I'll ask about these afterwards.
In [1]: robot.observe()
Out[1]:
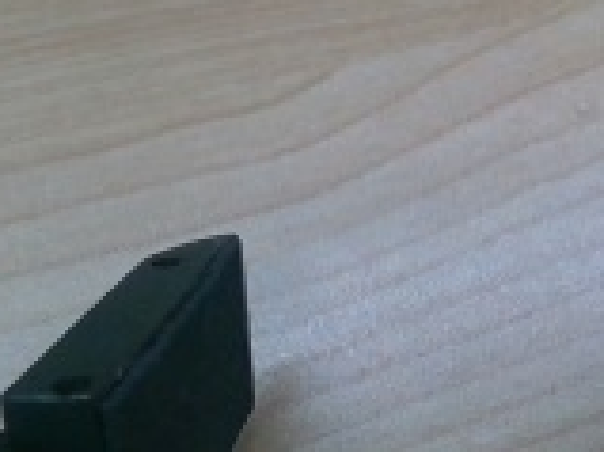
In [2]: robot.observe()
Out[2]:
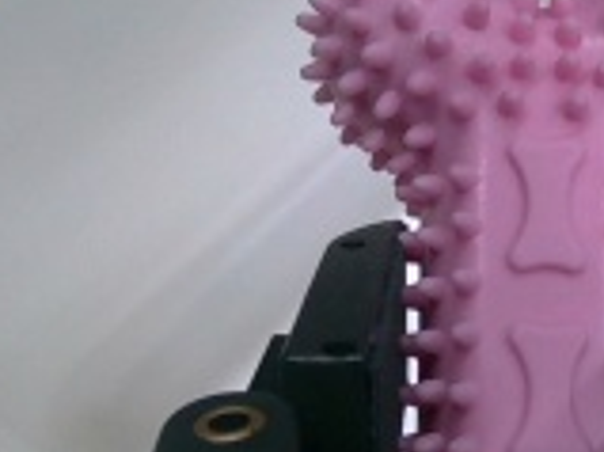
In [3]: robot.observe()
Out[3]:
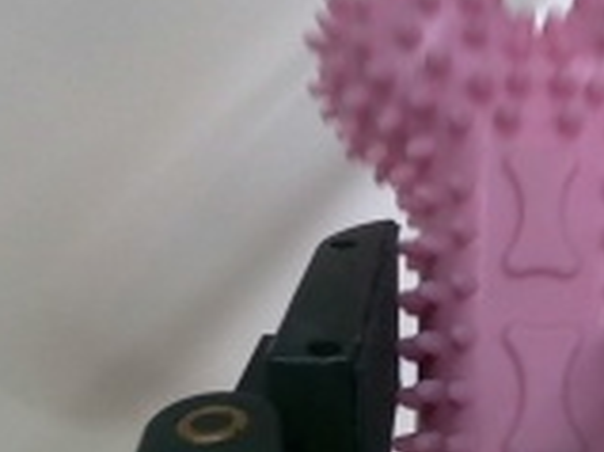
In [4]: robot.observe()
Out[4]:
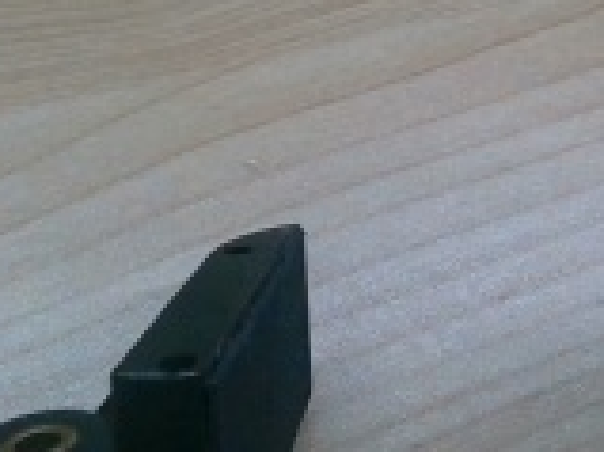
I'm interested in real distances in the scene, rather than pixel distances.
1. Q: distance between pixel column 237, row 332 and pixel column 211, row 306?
about 0.006 m
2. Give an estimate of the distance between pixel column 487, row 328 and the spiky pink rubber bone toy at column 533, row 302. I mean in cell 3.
about 0.005 m
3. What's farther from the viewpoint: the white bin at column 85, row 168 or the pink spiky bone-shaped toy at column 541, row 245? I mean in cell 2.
the white bin
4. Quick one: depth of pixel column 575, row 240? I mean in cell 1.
about 0.118 m
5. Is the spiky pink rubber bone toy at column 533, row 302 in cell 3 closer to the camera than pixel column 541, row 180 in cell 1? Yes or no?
yes
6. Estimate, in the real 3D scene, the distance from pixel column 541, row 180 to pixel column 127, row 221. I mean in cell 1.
about 0.063 m
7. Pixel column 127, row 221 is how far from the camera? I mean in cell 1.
about 0.129 m
